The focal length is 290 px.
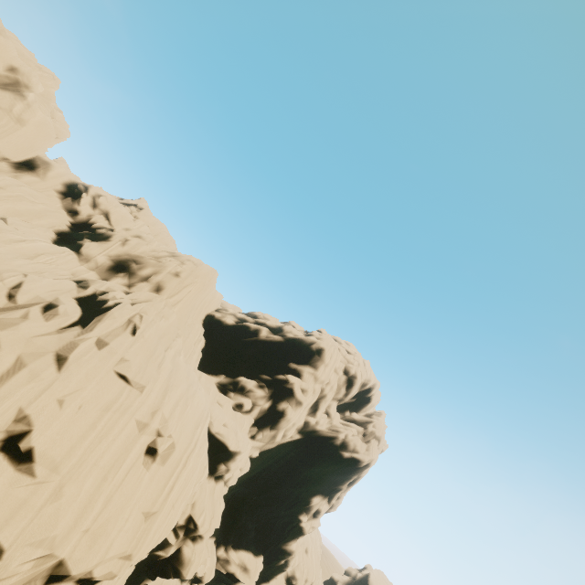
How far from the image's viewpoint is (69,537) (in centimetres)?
1190

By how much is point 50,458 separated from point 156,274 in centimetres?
1564

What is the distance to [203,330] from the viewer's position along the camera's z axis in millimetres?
31234

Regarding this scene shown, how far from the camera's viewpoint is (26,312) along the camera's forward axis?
49.4 ft

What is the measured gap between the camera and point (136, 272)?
24531 millimetres

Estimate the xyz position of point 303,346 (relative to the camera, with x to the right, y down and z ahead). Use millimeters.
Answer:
(1260, 6519, 35062)

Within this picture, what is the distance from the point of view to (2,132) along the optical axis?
27531 mm

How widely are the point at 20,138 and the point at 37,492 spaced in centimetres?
3342

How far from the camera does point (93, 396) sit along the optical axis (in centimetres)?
1388

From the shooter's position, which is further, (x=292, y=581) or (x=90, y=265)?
(x=292, y=581)

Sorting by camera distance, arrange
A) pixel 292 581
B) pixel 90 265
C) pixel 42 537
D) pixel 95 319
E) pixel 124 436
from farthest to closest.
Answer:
pixel 292 581 → pixel 90 265 → pixel 95 319 → pixel 124 436 → pixel 42 537

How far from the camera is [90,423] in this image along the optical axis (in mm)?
13656

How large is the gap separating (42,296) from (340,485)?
41249 millimetres

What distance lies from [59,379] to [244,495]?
3329cm

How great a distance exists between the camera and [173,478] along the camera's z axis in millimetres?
16297

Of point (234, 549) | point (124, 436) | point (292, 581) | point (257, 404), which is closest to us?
point (124, 436)

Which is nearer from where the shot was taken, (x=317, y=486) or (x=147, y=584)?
(x=147, y=584)

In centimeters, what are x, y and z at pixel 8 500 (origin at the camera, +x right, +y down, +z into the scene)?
(-1074, 787, 1107)

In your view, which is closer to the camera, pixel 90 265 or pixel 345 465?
pixel 90 265

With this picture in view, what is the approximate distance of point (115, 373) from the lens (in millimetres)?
15180

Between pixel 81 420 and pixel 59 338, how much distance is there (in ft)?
13.8

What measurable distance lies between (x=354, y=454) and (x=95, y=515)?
30698 millimetres

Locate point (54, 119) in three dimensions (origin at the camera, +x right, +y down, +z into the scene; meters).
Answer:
(-30.37, -22.10, 37.31)
